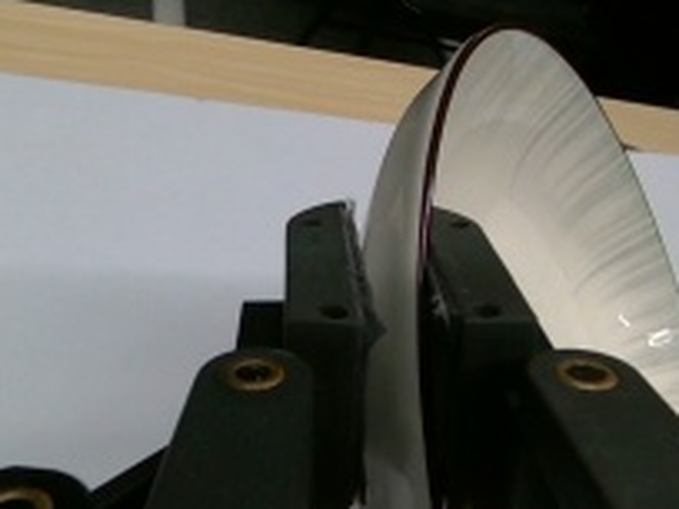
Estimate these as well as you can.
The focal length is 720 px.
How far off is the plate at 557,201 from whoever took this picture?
185 mm.
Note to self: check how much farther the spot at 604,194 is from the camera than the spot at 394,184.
82 mm.
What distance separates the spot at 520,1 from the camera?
1185 mm.
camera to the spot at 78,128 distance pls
350 mm.
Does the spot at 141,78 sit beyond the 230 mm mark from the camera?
Yes.
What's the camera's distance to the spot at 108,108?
366 mm.
